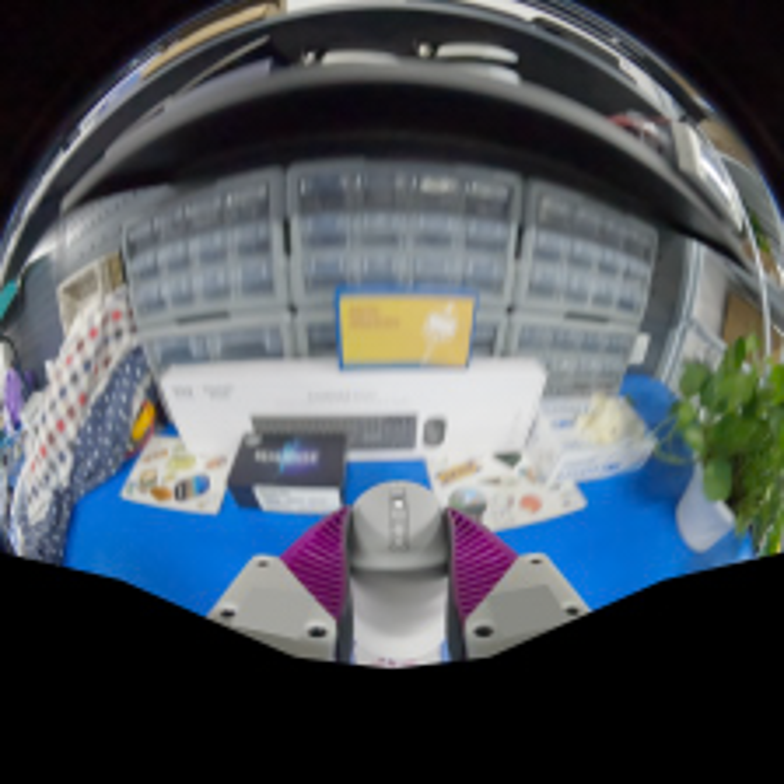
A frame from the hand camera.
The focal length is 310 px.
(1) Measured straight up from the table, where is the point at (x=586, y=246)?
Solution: 30.8 cm
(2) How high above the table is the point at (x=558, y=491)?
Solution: 0.0 cm
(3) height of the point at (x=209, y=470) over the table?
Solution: 0.0 cm
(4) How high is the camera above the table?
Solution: 31.3 cm
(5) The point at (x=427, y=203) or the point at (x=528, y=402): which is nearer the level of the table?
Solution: The point at (x=528, y=402)
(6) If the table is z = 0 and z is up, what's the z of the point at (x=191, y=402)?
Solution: 10.3 cm
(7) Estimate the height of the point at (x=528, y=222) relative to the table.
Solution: 32.3 cm
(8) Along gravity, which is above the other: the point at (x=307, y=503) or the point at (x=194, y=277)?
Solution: The point at (x=194, y=277)
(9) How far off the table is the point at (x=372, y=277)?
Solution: 23.7 cm
